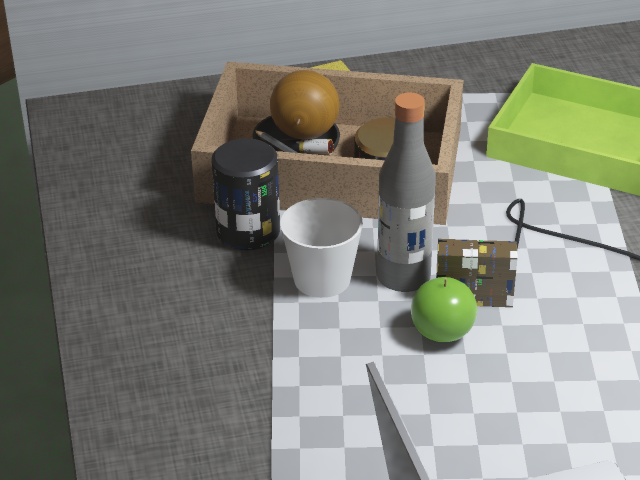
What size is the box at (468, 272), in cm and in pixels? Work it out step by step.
Actual span ≈ 8.4 cm
Endpoints: (436, 271), (515, 274)
Span in pixels = √((515 - 436)² + (274 - 271)²) = 79 px
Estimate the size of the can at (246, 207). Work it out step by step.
Actual span ≈ 12.6 cm
Endpoints: (243, 138), (248, 249)
Span in pixels = √((248 - 243)² + (249 - 138)²) = 111 px
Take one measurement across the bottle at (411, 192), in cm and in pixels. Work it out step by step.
Actual span ≈ 5.8 cm
Endpoints: (379, 191), (434, 193)
Span in pixels = √((434 - 379)² + (193 - 191)²) = 55 px
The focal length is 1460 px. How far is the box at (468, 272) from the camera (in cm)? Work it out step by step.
Distance = focal length · actual span / span in pixels = 1460 · 8.4 / 79 = 155.2 cm
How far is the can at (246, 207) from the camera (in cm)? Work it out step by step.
Distance = focal length · actual span / span in pixels = 1460 · 12.6 / 111 = 165.7 cm
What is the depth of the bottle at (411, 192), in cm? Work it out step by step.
Distance = focal length · actual span / span in pixels = 1460 · 5.8 / 55 = 154.0 cm
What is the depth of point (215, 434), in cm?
144.2
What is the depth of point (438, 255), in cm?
154.6
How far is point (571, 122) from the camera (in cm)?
186.0
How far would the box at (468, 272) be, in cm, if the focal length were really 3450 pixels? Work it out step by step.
Distance = focal length · actual span / span in pixels = 3450 · 8.4 / 79 = 366.8 cm
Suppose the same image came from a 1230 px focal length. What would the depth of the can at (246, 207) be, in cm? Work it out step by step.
Distance = focal length · actual span / span in pixels = 1230 · 12.6 / 111 = 139.6 cm
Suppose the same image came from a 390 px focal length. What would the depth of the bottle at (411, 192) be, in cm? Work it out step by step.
Distance = focal length · actual span / span in pixels = 390 · 5.8 / 55 = 41.1 cm
